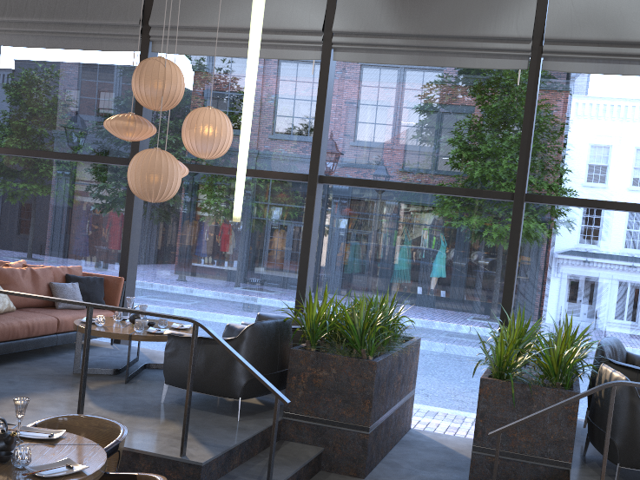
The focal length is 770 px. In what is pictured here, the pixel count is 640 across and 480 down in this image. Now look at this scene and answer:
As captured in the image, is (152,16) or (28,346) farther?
(152,16)

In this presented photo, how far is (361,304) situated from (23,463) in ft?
9.59

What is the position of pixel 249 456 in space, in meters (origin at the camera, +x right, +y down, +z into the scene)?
(-0.49, 1.53, 5.39)

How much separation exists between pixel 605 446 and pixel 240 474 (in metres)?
2.34

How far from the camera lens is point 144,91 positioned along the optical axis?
691cm

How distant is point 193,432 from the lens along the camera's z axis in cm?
528

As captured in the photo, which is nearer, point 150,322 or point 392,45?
point 150,322

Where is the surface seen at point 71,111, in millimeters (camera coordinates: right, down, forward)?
(-8865, -4581, 28109)

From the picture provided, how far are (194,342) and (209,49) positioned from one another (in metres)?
4.45

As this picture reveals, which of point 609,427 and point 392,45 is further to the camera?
point 392,45

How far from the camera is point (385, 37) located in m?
7.66

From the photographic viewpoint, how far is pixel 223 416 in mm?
5813

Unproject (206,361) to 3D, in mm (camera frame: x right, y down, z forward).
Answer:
(-851, 912, 5781)

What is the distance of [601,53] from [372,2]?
2256 millimetres

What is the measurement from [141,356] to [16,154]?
2.94 m

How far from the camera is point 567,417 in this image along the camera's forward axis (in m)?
5.31

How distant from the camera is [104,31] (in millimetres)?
8611

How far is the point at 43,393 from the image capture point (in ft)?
19.6

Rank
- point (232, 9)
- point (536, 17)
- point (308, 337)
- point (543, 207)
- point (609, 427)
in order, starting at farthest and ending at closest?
1. point (543, 207)
2. point (232, 9)
3. point (536, 17)
4. point (308, 337)
5. point (609, 427)

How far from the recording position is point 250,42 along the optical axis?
135 inches

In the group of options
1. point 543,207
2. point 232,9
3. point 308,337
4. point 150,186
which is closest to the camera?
point 308,337

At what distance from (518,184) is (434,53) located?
1532 millimetres

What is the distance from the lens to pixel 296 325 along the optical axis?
7.65m
